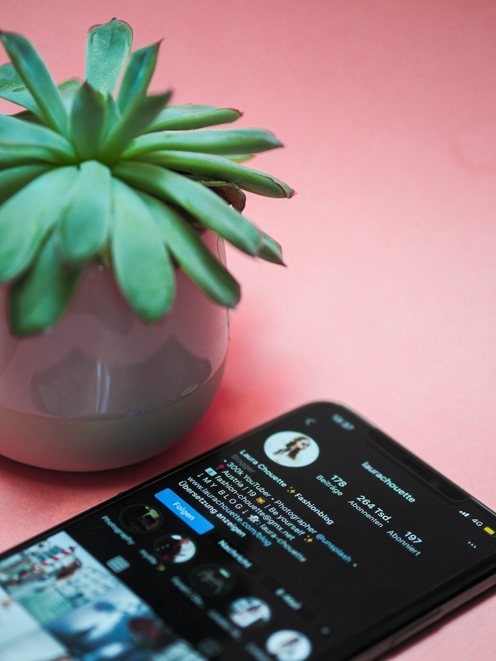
Question: Please estimate how far the phone side button at 415,627 lies from the succulent leaf at 204,141. I need it in inches. Round it.
Answer: 5 inches

Question: In the real world which is larger: the succulent leaf at 204,141 or the blue folgen button at 184,511?
Answer: The succulent leaf

